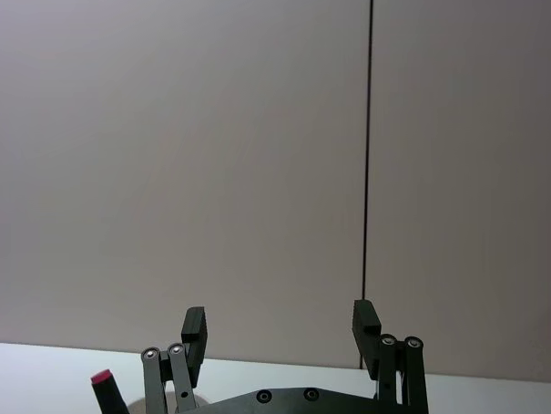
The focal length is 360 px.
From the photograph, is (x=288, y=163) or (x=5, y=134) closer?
(x=288, y=163)

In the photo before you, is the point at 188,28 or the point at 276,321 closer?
the point at 188,28

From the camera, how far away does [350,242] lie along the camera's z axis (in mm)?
479

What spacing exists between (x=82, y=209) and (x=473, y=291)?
1.833 ft

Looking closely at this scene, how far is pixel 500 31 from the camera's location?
0.408m

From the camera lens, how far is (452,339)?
482 millimetres

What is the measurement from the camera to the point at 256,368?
51.5 centimetres

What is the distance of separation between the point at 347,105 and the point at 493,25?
0.181 meters

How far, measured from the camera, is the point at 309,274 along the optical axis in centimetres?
49.5

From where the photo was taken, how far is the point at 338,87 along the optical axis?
0.446 meters

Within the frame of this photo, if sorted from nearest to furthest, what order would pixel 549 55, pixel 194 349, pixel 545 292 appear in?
pixel 194 349 < pixel 549 55 < pixel 545 292

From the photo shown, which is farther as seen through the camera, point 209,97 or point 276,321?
point 276,321

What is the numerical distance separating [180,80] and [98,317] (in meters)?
0.384

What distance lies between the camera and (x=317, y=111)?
45.5 centimetres

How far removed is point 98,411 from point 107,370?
236 millimetres

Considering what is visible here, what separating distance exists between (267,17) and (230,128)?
14.3cm

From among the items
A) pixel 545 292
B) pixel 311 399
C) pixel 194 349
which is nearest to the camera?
pixel 311 399

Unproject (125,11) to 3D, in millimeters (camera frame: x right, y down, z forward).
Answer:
(-198, -257, 467)

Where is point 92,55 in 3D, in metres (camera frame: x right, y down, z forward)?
(-0.250, -0.207, 0.484)

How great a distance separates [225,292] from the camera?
519 mm

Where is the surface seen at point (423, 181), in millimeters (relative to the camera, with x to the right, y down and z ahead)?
(186, -33, 451)

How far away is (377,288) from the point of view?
1.590 feet

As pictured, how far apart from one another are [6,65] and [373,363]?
61.7 centimetres
